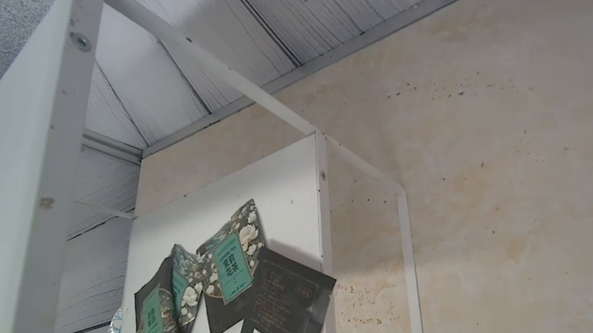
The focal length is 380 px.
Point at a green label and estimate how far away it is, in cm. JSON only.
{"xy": [235, 276], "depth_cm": 32.0}
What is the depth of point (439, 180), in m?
0.399
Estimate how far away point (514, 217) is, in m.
0.346
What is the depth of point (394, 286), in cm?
40.8
